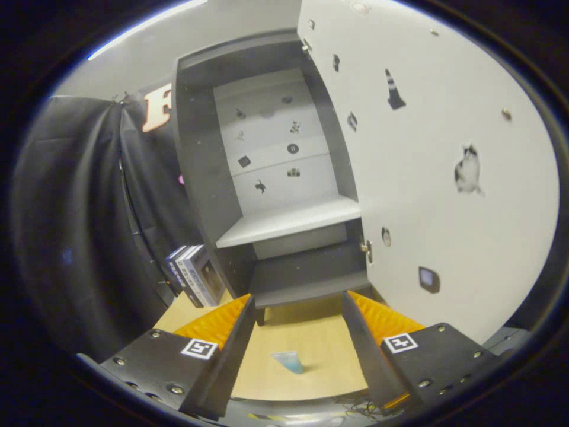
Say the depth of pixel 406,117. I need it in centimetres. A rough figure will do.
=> The depth is 15 centimetres.
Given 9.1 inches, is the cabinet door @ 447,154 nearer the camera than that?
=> yes
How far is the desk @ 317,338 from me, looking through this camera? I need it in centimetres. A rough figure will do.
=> The camera is 39 centimetres from the desk @ 317,338.
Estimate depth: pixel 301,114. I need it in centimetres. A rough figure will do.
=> Maybe 62 centimetres.
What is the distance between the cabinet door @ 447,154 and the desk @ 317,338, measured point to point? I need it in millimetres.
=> Around 513 millimetres.
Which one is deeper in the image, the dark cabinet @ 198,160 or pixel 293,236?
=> Farther: pixel 293,236
